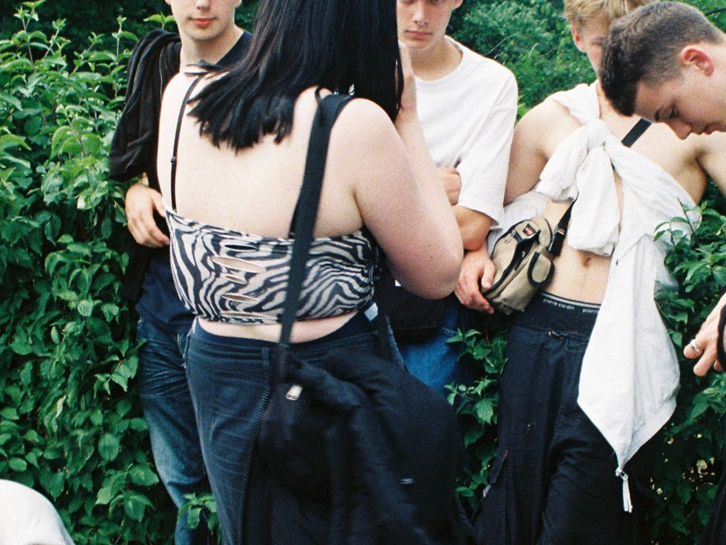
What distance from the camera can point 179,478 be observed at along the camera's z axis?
11.1 feet

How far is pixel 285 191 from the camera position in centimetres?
203

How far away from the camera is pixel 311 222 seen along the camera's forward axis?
202 centimetres

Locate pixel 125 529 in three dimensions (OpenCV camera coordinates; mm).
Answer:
(-726, 788, 3488)

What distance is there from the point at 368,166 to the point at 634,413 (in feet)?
3.55

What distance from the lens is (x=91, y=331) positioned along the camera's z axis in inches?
137

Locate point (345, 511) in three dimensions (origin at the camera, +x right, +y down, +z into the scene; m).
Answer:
(-0.03, 0.42, 1.99)

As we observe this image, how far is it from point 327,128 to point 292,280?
0.27m

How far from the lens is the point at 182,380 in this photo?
336cm

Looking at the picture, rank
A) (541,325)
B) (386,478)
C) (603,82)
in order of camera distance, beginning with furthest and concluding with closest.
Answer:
(541,325), (603,82), (386,478)

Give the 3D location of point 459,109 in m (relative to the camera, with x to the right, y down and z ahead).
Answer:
(0.27, -0.45, 3.24)

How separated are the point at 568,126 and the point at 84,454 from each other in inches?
68.2

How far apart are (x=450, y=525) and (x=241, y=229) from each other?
66 centimetres

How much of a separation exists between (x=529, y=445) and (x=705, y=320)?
541mm

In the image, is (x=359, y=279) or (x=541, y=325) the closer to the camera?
(x=359, y=279)

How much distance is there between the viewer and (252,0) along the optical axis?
14.2m

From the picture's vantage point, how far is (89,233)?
11.7 ft

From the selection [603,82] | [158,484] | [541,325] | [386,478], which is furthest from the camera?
[158,484]

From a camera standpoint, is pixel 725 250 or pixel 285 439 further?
pixel 725 250

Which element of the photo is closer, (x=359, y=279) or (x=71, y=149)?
(x=359, y=279)

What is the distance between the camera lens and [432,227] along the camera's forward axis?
82.4 inches

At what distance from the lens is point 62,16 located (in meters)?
12.8

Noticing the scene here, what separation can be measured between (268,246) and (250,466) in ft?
1.32
